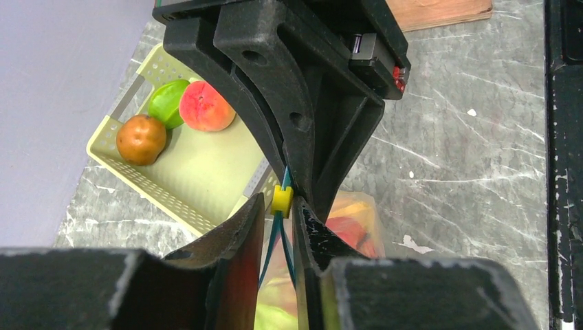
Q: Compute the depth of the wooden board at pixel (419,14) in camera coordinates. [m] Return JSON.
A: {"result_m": 0.418}
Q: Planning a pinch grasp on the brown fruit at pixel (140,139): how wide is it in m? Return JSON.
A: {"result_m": 0.064}
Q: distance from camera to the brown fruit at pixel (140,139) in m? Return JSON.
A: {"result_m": 0.443}
